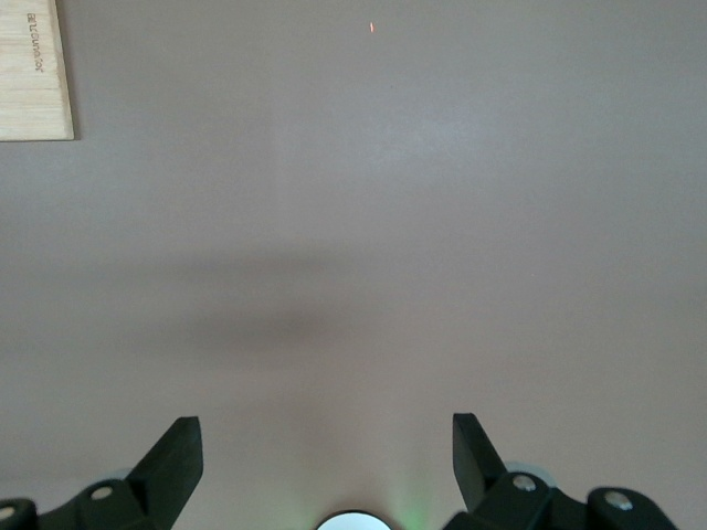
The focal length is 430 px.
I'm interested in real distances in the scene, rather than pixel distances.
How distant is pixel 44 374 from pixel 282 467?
0.395 metres

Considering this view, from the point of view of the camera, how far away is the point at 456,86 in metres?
0.580

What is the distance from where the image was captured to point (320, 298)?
2.078 ft

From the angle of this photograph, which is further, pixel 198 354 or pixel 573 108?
pixel 198 354

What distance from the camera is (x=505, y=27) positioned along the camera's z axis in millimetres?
567

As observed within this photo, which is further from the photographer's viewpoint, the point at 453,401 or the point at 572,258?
the point at 453,401

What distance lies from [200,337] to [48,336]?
0.759 ft

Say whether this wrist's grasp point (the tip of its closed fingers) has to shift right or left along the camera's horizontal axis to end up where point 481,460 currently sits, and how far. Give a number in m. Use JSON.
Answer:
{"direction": "right", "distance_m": 0.045}

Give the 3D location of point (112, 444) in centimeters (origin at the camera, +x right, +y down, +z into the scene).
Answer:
(-38.9, 28.3, 67.5)

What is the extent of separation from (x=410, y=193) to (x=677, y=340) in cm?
47.3

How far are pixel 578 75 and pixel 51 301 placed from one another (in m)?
0.822

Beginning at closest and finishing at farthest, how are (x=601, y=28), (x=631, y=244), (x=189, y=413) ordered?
1. (x=601, y=28)
2. (x=631, y=244)
3. (x=189, y=413)

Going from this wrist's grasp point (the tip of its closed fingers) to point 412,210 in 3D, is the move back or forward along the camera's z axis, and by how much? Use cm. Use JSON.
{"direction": "forward", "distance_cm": 44.7}

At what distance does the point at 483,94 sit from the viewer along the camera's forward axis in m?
0.582

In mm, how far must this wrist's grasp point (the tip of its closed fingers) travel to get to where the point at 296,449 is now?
572

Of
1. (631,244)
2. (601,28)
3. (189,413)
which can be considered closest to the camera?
(601,28)

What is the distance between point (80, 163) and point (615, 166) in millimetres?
756

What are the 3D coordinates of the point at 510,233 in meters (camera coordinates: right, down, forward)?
(0.224, -0.048, 0.618)

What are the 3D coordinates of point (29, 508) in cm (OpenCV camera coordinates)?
(-7.6, 5.6, 9.8)

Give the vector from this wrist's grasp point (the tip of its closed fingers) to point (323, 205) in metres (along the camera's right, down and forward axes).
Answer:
(-0.036, -0.146, 0.445)

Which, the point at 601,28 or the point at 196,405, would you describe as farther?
the point at 196,405

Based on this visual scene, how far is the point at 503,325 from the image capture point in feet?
2.112

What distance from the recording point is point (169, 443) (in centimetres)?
12.9

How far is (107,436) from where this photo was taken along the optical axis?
0.672 meters

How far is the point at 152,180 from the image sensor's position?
600 millimetres

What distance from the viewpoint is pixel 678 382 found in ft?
2.177

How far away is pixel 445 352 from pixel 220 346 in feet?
1.123
